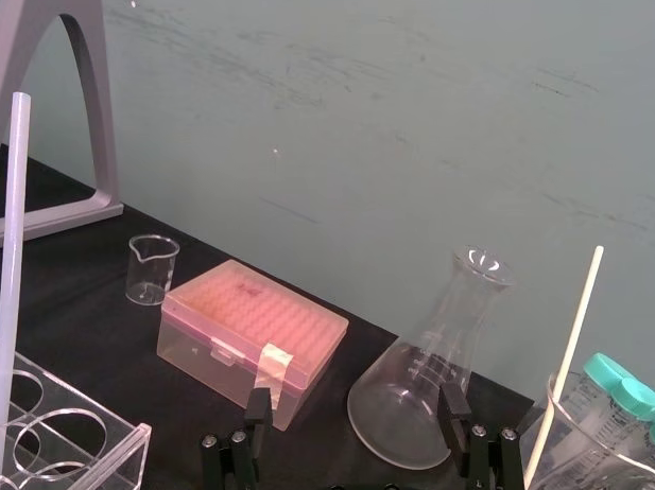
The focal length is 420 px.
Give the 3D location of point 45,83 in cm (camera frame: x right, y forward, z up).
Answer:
(-53.9, 80.1, 30.9)

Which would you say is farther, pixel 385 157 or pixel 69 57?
pixel 69 57

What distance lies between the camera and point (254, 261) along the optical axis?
0.780m

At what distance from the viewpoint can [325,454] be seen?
0.280 m

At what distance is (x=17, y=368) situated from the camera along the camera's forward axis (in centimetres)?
19.0

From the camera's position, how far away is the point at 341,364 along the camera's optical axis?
1.200 ft

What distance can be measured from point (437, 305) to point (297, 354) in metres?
0.097

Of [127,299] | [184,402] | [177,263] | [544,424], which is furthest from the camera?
[177,263]

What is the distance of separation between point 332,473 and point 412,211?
453 mm

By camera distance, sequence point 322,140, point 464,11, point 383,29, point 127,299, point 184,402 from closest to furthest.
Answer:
1. point 184,402
2. point 127,299
3. point 464,11
4. point 383,29
5. point 322,140

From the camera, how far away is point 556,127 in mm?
557

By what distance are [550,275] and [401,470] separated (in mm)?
447

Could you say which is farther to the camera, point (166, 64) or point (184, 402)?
point (166, 64)

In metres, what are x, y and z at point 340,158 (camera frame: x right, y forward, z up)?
(0.020, 0.664, 0.137)

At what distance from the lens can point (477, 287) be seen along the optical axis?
248 mm

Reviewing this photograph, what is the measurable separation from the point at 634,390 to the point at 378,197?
0.468 metres

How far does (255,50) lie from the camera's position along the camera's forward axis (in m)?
0.656

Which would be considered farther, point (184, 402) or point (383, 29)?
point (383, 29)

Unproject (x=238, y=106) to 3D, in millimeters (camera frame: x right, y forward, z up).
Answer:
(-147, 695, 229)

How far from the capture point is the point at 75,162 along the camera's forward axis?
2.751 feet

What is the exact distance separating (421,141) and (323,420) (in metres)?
0.444

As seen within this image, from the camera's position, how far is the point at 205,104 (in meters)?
0.713

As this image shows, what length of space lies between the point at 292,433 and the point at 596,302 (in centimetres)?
53.2
